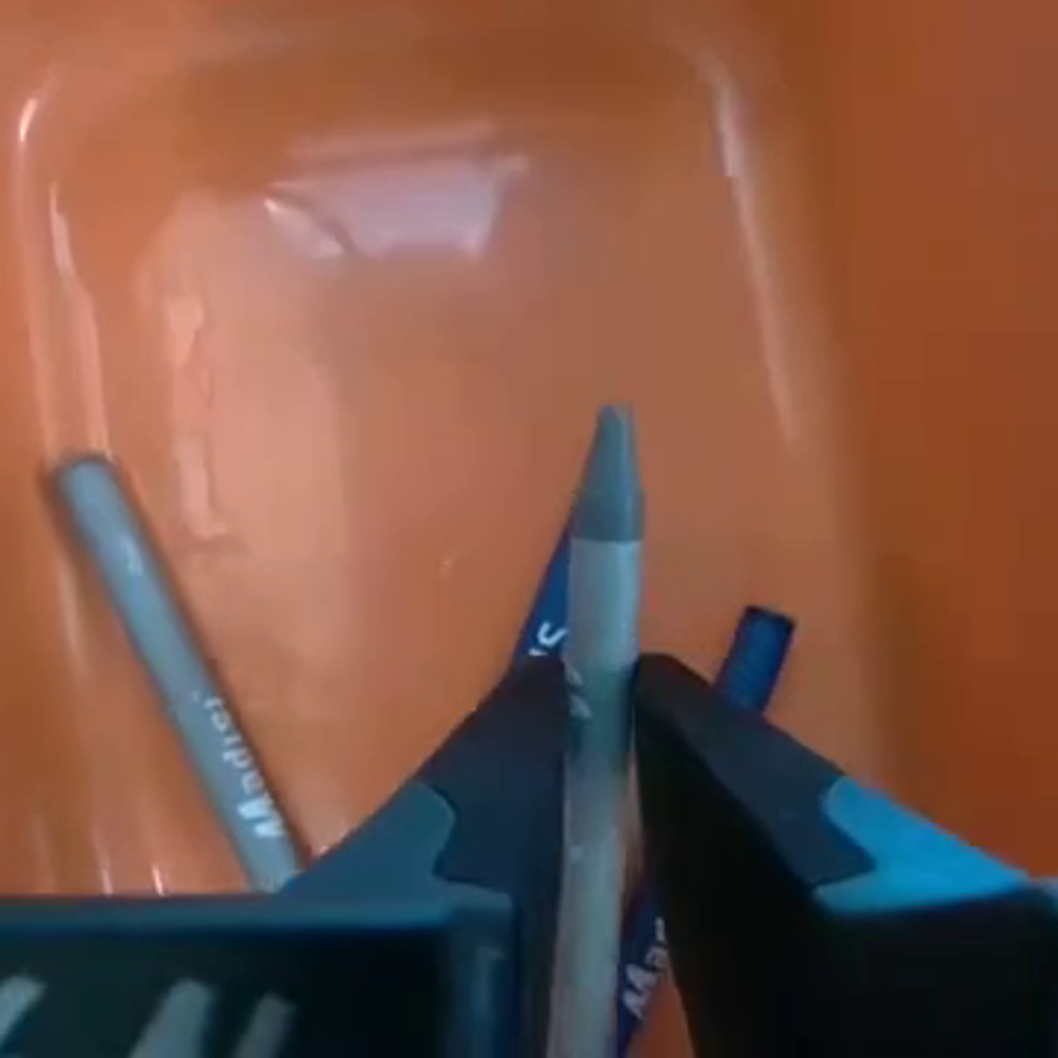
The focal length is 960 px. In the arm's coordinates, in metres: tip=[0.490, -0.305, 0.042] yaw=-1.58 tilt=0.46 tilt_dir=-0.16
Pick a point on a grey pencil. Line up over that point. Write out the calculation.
Grey pencil: pixel (606, 545)
Going straight down, the gripper lands at: (573, 677)
Offset right in the image ≈ -0.001 m
Offset up in the image ≈ 0.017 m
Image right, in the arm's axes = (cos(yaw), sin(yaw)) = (cos(-1.58), sin(-1.58)) = (-0.009, -1.000)
Image up, in the arm's axes = (-sin(yaw), cos(yaw)) = (1.000, -0.009)
Move = offset right · image right + offset up · image up = -0.001 · (-0.009, -1.000) + 0.017 · (1.000, -0.009) = (0.017, 0.001) m
Goal = tip + move = (0.490, -0.305) + (0.017, 0.001) = (0.507, -0.304) m
Length of the move = √(0.017² + 0.001²) = 0.017 m
Lined up to begin with (within 0.02 m)? 0.017 < 0.02, so yes
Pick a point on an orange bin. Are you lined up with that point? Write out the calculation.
Orange bin: pixel (971, 383)
Going straight down, the gripper lands at: (573, 677)
Offset right in the image ≈ 0.043 m
Offset up in the image ≈ 0.036 m
Image right, in the arm's axes = (cos(yaw), sin(yaw)) = (cos(-1.58), sin(-1.58)) = (-0.009, -1.000)
Image up, in the arm's axes = (-sin(yaw), cos(yaw)) = (1.000, -0.009)
Move = offset right · image right + offset up · image up = 0.043 · (-0.009, -1.000) + 0.036 · (1.000, -0.009) = (0.036, -0.043) m
Goal = tip + move = (0.490, -0.305) + (0.036, -0.043) = (0.526, -0.348) m
Length of the move = √(0.036² + (-0.043)²) = 0.056 m
Lined up (within 0.02 m)? 0.056 ≥ 0.02, so no
